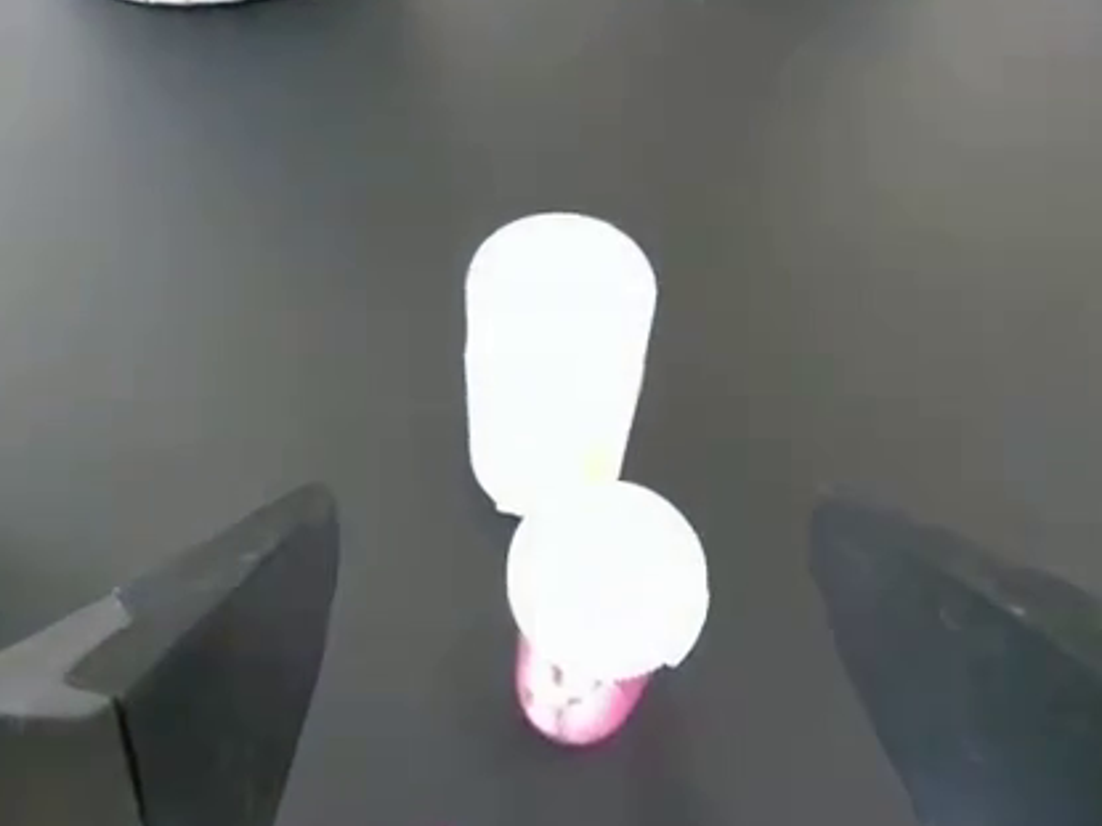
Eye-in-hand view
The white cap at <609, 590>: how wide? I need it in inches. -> About 1.0 in
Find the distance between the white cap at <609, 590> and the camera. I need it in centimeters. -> About 11.1 cm
